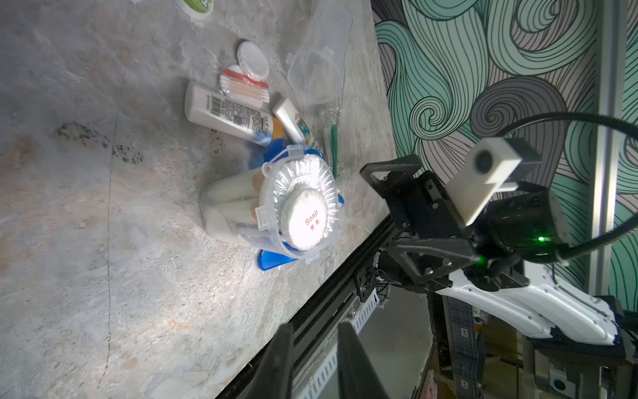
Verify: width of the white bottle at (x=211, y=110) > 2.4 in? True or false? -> False
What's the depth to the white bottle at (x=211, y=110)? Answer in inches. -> Approx. 9.3 in
